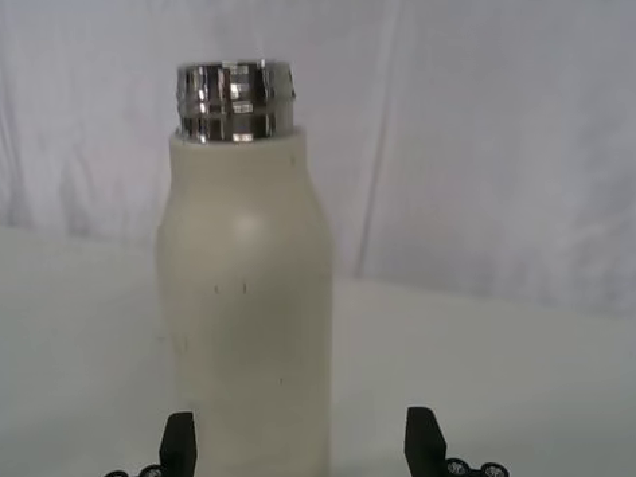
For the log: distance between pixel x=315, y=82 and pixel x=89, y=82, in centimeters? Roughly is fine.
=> 29 centimeters
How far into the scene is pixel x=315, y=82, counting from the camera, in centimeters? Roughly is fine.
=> 54 centimeters
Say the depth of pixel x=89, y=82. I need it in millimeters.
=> 633 millimeters
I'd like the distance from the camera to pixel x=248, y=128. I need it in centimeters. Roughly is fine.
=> 17 centimeters
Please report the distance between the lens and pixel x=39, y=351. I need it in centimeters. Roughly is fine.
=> 43 centimeters
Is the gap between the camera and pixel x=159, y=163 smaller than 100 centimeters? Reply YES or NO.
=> YES
